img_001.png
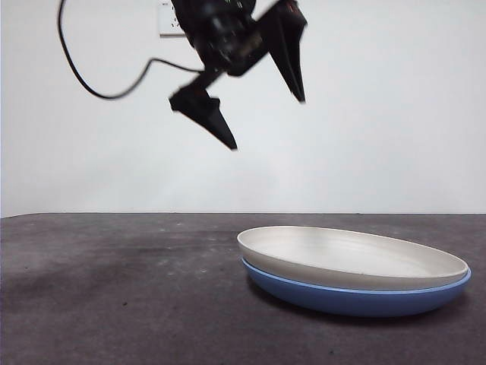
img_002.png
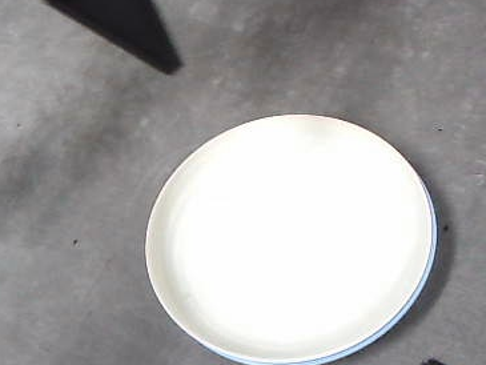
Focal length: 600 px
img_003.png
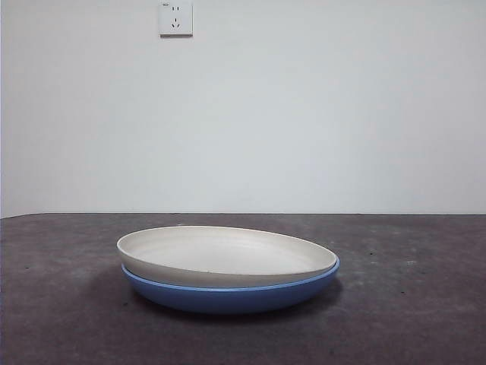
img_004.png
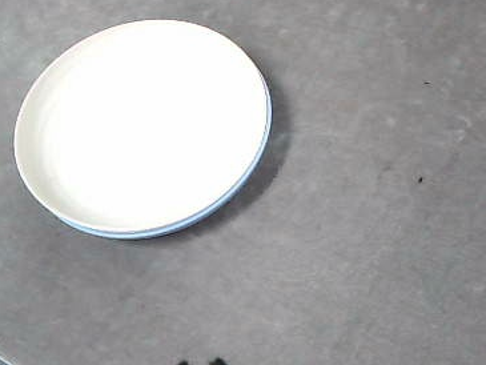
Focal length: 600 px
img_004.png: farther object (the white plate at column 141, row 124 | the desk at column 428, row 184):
white plate
